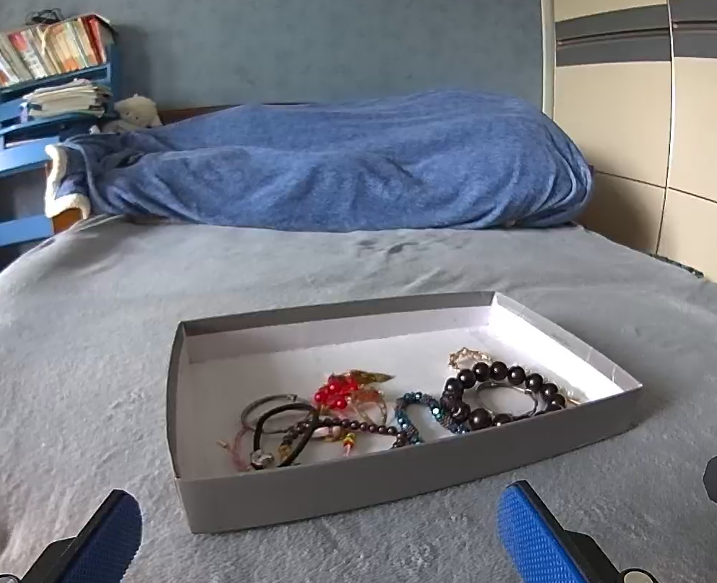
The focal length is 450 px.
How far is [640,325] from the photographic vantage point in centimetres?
47.0

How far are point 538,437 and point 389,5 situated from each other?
77.39 inches

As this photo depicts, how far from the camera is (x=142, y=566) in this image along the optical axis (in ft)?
0.490

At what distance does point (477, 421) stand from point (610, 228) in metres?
1.731

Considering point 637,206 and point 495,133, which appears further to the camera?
point 637,206

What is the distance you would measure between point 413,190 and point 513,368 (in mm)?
789

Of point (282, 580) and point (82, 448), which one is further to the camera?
point (82, 448)

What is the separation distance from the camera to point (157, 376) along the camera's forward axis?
313 millimetres

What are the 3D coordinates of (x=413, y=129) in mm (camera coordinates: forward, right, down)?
(1165, 155, -449)

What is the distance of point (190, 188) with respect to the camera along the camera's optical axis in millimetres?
963

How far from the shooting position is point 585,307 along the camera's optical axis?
0.519 metres

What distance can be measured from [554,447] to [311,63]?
179.8 cm

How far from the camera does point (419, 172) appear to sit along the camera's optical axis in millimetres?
1085

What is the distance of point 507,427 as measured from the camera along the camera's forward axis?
0.680ft

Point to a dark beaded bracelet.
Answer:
(502, 389)

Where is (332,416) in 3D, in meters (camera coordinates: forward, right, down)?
(0.272, -0.016, 0.078)

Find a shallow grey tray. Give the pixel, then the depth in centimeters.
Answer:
(394, 469), 19.1 centimeters

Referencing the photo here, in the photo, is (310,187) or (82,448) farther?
(310,187)

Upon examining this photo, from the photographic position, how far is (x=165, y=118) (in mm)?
1552
